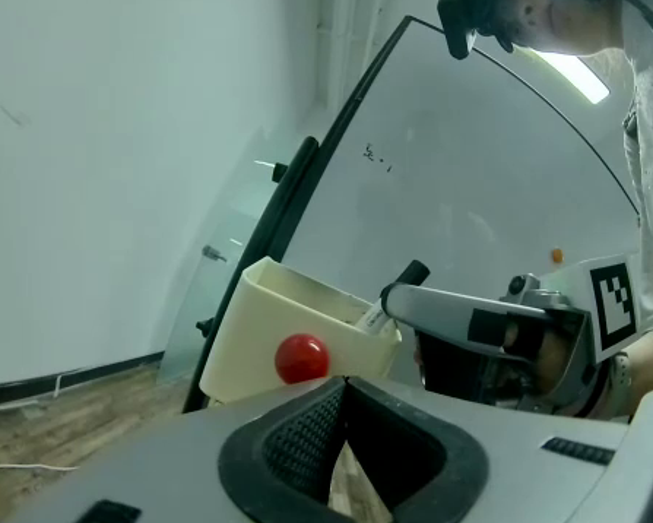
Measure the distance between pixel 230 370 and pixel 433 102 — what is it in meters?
0.50

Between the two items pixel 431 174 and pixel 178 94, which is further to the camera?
pixel 178 94

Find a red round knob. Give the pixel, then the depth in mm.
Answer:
(301, 358), 122 mm

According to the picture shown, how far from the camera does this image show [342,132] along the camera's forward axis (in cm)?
29.7

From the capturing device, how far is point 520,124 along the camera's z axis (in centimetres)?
37.4

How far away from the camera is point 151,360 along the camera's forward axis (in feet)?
5.22

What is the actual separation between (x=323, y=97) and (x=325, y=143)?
3165 mm

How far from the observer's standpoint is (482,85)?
1.256 ft

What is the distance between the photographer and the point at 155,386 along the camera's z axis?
1443mm

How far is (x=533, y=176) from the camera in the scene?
343mm

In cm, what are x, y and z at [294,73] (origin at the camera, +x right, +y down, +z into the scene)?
(-37.5, -202.2, 197.9)

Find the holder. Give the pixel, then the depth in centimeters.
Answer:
(268, 322), 14.1 centimeters

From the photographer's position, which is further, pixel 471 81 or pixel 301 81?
pixel 301 81

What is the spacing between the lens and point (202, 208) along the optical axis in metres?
1.68

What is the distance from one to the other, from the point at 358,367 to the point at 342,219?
0.18m

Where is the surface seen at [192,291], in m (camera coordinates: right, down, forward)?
(-1.243, 0.267, 1.874)

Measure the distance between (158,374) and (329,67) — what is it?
3785mm

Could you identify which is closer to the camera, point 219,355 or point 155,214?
point 219,355

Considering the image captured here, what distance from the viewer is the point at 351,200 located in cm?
27.9
